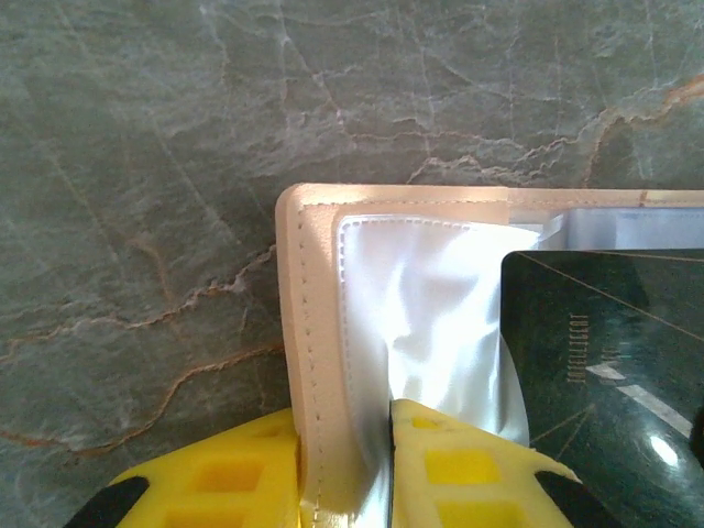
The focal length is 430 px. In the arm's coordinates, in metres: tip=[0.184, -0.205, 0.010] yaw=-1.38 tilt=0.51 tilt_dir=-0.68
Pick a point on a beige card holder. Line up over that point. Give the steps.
Beige card holder: at (311, 209)
Going straight down, the gripper lands at: (352, 425)
Gap right in the picture ~ -0.009 m
Gap up in the picture ~ 0.047 m
Picture right, in the arm's axes = (cos(yaw), sin(yaw)) = (cos(-1.38), sin(-1.38)) = (0.190, -0.982)
Picture up, in the arm's axes = (-sin(yaw), cos(yaw)) = (0.982, 0.190)
Move = gap right * picture right + gap up * picture up = -0.009 * (0.190, -0.982) + 0.047 * (0.982, 0.190) = (0.044, 0.018) m
Goal = tip + move = (0.184, -0.205) + (0.044, 0.018) = (0.228, -0.187) m
Distance to move = sqrt(0.044**2 + 0.018**2) = 0.048 m
Lined up to begin with (within 0.02 m)? 0.048 >= 0.02, so no
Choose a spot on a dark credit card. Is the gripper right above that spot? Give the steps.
Dark credit card: at (602, 327)
Going straight down, the gripper lands at: (352, 425)
Gap right in the picture ~ 0.049 m
Gap up in the picture ~ 0.021 m
Picture right, in the arm's axes = (cos(yaw), sin(yaw)) = (cos(-1.38), sin(-1.38)) = (0.190, -0.982)
Picture up, in the arm's axes = (-sin(yaw), cos(yaw)) = (0.982, 0.190)
Move = gap right * picture right + gap up * picture up = 0.049 * (0.190, -0.982) + 0.021 * (0.982, 0.190) = (0.030, -0.044) m
Goal = tip + move = (0.184, -0.205) + (0.030, -0.044) = (0.214, -0.249) m
Distance to move = sqrt(0.030**2 + (-0.044)**2) = 0.053 m
Lined up (within 0.02 m)? 0.053 >= 0.02, so no
